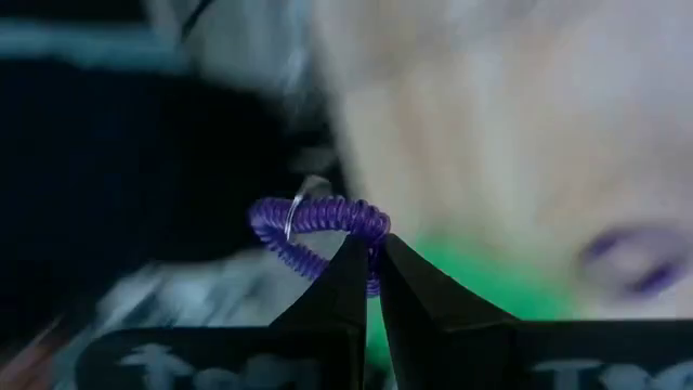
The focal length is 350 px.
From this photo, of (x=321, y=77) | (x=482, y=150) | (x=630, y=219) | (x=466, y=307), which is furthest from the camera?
(x=321, y=77)

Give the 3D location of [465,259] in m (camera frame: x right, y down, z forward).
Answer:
(0.109, 0.058, 0.318)

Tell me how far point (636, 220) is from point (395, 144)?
19.3cm

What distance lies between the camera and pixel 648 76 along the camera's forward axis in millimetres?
213

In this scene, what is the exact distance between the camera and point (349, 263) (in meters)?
0.083

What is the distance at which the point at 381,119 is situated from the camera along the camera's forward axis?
0.346 meters

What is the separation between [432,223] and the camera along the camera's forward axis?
333mm

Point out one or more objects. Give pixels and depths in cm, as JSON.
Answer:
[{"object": "purple spring keychain", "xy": [316, 217], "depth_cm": 11.1}]

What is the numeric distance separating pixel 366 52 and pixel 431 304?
0.320 metres

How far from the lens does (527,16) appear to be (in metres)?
0.247

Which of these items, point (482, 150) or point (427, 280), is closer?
point (427, 280)

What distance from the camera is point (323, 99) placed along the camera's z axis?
0.390m

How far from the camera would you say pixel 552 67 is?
0.244 metres

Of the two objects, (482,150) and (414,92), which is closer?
(482,150)

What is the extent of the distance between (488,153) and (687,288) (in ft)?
0.496

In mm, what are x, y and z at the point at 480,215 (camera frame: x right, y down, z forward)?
(115, 16, 300)

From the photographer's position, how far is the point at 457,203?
312mm

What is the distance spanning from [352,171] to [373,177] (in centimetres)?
2.8
